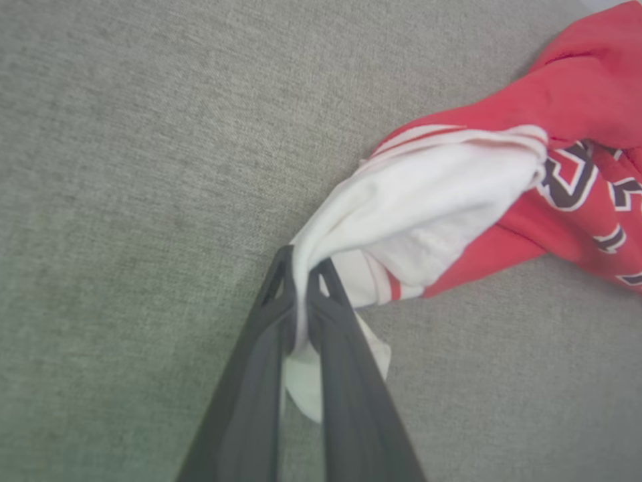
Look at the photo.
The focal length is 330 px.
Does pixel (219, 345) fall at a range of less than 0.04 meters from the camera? nope
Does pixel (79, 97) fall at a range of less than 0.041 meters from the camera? nope
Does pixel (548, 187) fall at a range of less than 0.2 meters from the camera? yep
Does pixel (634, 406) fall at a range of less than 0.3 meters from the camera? yep
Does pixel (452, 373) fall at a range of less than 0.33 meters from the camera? yep
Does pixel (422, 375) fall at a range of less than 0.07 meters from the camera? nope
